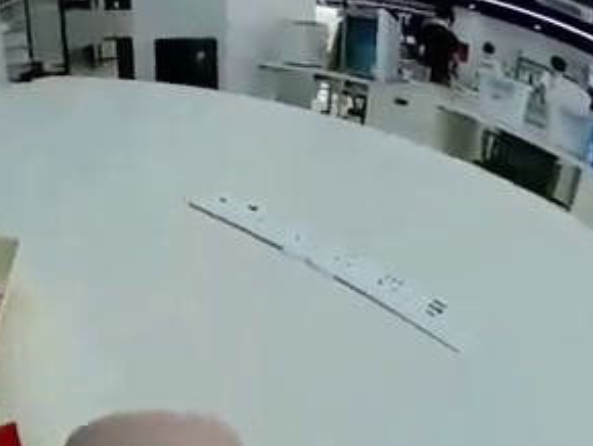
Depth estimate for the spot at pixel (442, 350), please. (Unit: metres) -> 0.288 metres
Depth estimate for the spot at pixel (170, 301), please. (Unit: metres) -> 0.284 metres
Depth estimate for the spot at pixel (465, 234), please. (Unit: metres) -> 0.491 metres
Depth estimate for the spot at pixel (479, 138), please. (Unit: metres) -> 2.967 metres
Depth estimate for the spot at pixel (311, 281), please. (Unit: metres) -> 0.338 metres
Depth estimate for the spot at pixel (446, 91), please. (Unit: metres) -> 2.440 metres
